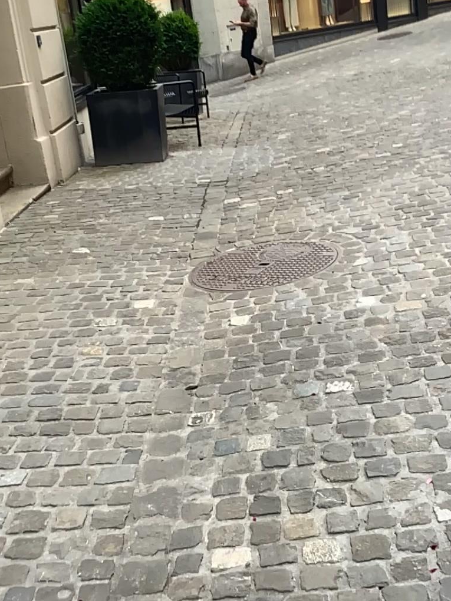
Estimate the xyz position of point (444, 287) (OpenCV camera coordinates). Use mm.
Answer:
(825, -49, 3561)

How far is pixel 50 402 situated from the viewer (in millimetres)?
3147

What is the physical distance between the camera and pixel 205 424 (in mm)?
2864

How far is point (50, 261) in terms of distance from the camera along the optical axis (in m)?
4.70

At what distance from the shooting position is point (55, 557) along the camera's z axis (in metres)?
2.32

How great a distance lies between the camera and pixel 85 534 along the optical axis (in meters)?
2.40

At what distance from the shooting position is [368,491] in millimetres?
2362

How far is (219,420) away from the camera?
9.44ft

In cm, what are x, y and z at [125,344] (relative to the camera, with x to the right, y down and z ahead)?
(-38, 17, 356)

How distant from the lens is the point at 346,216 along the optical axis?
471cm

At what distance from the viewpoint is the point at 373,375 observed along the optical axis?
2959 millimetres

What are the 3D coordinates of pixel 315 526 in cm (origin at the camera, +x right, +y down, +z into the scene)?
(22, 54, 227)
